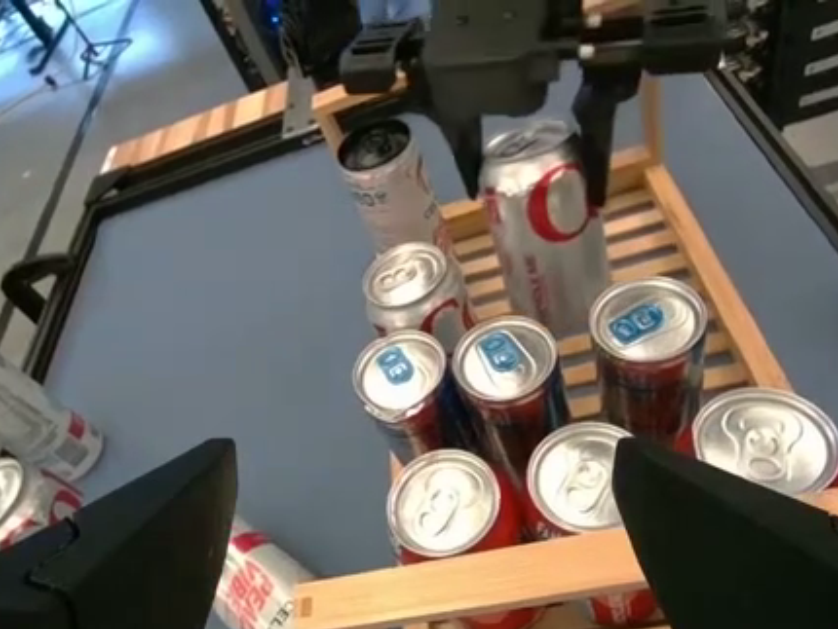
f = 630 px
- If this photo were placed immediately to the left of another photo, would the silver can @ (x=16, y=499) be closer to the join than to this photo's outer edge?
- No.
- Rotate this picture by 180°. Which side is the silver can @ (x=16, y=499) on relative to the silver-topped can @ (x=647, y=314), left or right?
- Right.
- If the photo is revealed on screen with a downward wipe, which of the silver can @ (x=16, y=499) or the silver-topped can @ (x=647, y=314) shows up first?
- The silver-topped can.
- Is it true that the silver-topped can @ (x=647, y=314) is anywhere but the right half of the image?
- No.
